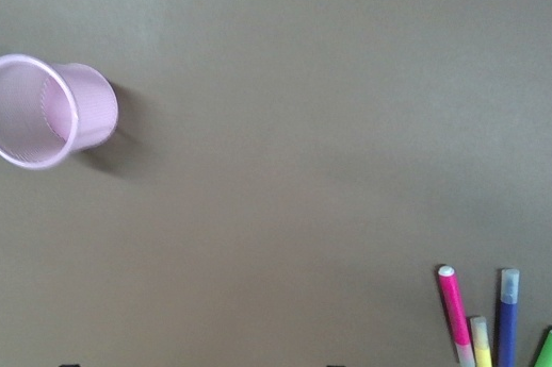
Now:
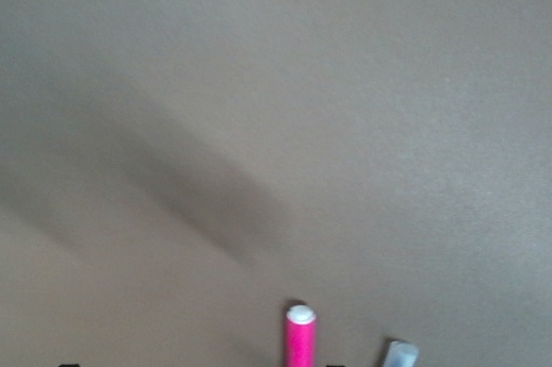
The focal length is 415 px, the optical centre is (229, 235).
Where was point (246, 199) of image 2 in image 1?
[399, 220]
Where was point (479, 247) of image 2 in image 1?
[534, 205]
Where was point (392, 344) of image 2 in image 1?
[502, 271]
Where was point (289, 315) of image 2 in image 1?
[439, 273]
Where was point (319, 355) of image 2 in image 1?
[462, 290]
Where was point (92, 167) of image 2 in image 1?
[313, 229]
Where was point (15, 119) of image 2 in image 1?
[268, 218]
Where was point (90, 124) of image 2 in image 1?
[308, 208]
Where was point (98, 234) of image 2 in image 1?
[322, 262]
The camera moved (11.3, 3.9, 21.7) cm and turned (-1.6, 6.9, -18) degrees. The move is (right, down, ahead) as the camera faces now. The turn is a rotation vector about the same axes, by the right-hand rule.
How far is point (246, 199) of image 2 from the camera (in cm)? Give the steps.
Match in image 1: (399, 220)
Lens distortion: small
With the camera's turn undone = (399, 220) rotated by (1.6, -6.9, 18) degrees = (342, 253)
Shift in x = 342 - 246 = 96 px
Pixels from centre = 342 - 229 = 113 px
Depth = (focal length * move right - pixels from centre * move ahead) / shift = (415 * 11.3 - 113 * 21.7) / 96 = (4689.5 - 2452.1) / 96 = 2237.4 / 96 = 23.3 cm
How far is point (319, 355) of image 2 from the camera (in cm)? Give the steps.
Match in image 1: (462, 290)
Lens distortion: small
With the camera's turn undone = (462, 290) rotated by (1.6, -6.9, 18) degrees = (376, 333)
Shift in x = 376 - 319 = 57 px
Pixels from centre = 376 - 229 = 147 px
Depth = (focal length * move right - pixels from centre * move ahead) / shift = (415 * 11.3 - 147 * 21.7) / 57 = (4689.5 - 3189.9) / 57 = 1499.6 / 57 = 26.3 cm
